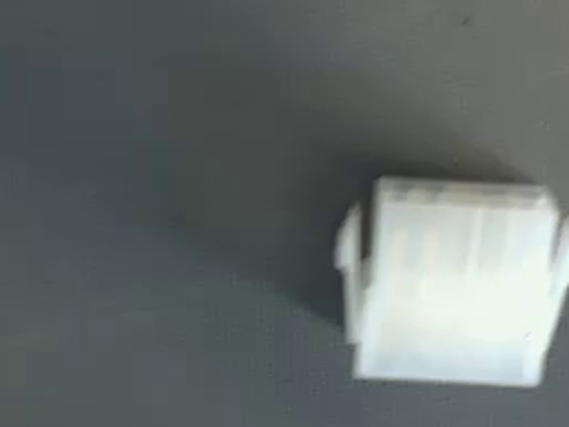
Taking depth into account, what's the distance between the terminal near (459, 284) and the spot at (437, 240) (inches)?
0.3
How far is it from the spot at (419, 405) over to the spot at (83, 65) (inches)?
2.6
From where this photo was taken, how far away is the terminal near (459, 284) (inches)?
6.7
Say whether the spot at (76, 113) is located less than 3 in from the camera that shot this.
No
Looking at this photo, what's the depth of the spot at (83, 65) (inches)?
6.8
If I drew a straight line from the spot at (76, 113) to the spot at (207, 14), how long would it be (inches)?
0.8
